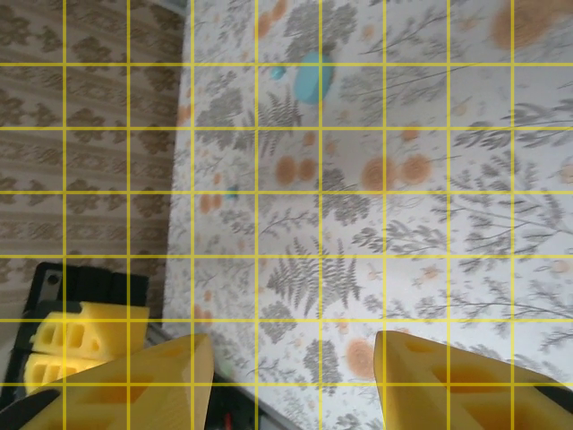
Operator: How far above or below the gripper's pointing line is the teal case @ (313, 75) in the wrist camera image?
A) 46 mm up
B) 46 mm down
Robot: A
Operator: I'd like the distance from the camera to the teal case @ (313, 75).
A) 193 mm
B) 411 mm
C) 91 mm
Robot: B
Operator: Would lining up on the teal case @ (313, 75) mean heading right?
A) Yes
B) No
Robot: A
